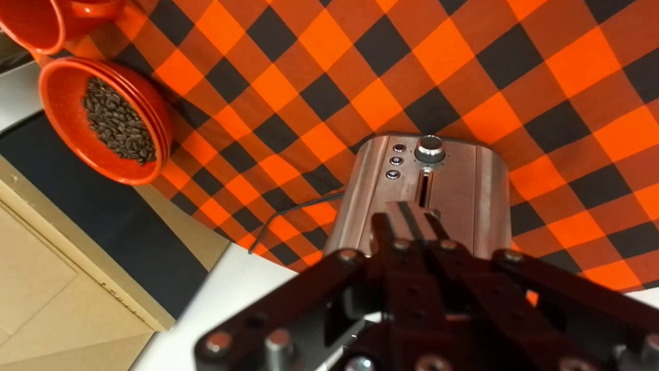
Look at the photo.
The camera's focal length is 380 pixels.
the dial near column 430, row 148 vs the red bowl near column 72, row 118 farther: the red bowl
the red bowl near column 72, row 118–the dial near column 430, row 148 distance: 44.8 centimeters
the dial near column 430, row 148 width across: 2.6 centimeters
